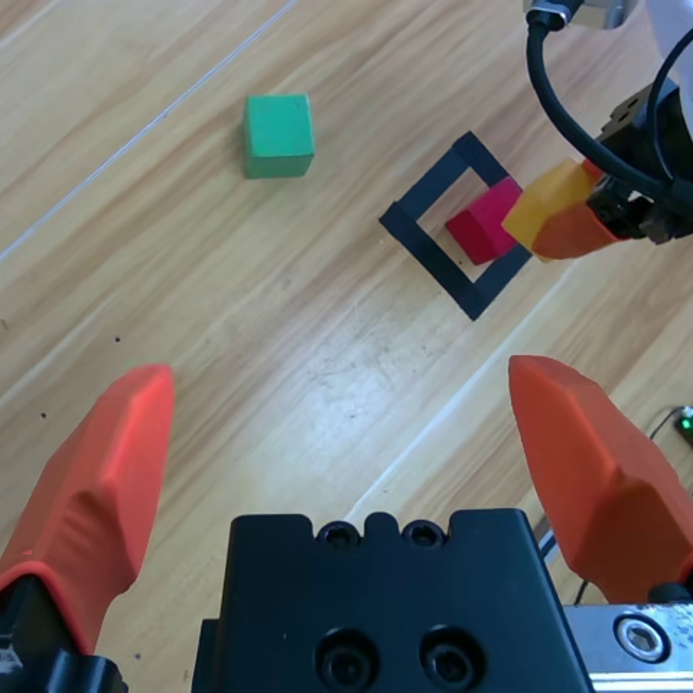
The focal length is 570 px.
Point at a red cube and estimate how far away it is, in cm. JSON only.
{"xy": [477, 230], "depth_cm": 39.1}
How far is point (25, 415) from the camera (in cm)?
36.2
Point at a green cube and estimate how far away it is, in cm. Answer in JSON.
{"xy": [277, 121], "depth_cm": 35.8}
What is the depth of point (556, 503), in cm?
11.0
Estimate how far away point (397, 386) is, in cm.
40.7
